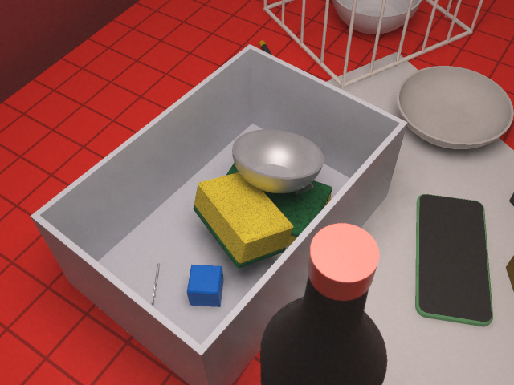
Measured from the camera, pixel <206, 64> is 31 inches away.
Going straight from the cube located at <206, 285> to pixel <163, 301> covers 2 inches.
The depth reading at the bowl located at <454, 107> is 28 inches.
